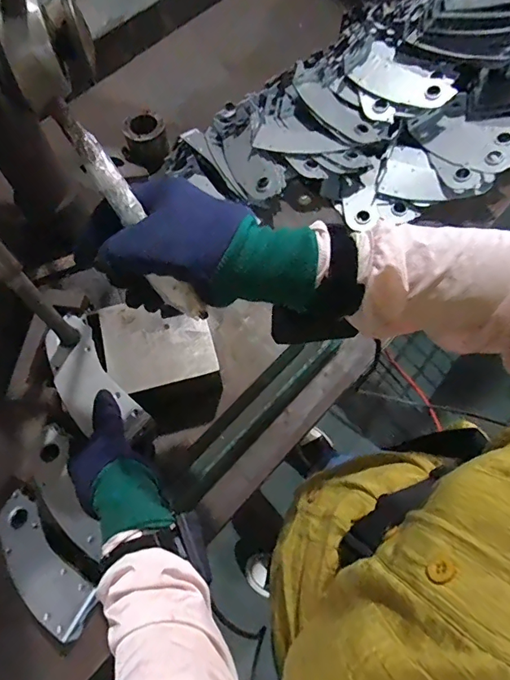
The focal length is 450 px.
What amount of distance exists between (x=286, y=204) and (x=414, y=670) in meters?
0.708

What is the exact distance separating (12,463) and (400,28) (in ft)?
3.110

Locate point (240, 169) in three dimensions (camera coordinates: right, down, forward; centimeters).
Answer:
(-2.6, -29.6, 76.0)

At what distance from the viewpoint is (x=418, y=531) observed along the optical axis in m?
0.255

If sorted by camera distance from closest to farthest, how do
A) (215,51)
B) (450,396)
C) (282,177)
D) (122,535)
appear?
(122,535) < (282,177) < (215,51) < (450,396)

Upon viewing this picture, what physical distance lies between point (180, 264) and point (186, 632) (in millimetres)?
280

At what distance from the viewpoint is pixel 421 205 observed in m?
0.764

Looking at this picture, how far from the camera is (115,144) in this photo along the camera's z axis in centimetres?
78.0

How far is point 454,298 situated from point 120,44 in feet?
4.750

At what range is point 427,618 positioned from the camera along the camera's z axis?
217 millimetres

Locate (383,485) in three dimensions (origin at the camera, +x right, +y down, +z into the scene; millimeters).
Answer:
(106, 120, 387)

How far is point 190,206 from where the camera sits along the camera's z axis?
0.944ft

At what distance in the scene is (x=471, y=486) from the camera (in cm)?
24.8

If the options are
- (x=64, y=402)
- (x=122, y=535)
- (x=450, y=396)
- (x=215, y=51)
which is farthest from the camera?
(x=450, y=396)

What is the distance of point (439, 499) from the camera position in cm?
25.9

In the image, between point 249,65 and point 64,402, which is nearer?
point 64,402

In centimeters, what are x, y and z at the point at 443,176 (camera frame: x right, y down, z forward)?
(31.3, -27.4, 75.4)

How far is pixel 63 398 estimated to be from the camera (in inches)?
19.34

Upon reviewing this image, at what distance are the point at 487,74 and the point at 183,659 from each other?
36.70 inches

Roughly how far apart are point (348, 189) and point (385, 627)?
0.688 m

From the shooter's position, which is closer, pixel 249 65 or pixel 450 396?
pixel 249 65

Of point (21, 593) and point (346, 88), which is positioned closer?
point (21, 593)

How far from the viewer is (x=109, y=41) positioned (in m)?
1.296
